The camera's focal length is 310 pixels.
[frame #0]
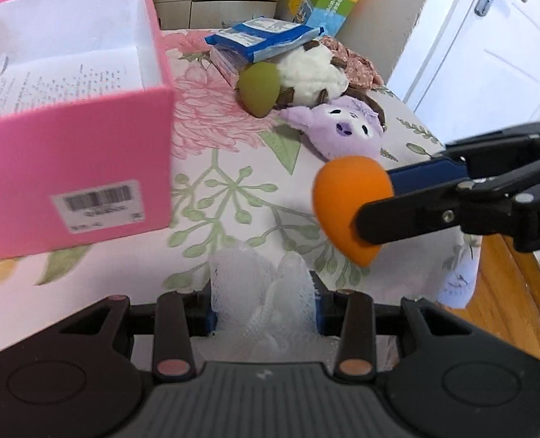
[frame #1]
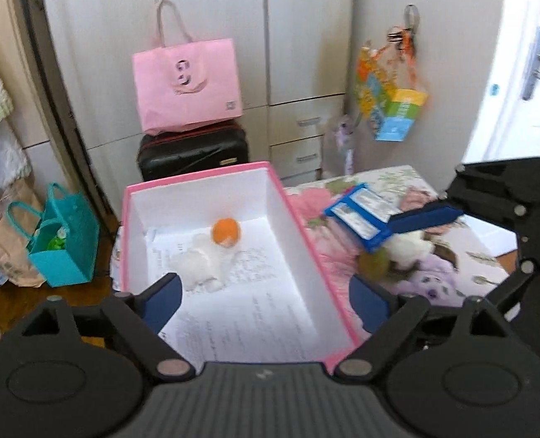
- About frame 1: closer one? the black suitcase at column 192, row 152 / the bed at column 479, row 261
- the bed
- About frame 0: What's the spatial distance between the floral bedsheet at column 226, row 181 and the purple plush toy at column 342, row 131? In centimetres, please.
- about 11.2 cm
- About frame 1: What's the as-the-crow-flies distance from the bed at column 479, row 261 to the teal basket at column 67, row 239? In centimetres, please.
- about 111.0 cm
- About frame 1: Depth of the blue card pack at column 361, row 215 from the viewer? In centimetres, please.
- about 44.4 cm
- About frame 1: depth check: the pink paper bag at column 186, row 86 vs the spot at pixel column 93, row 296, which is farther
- the spot at pixel column 93, row 296
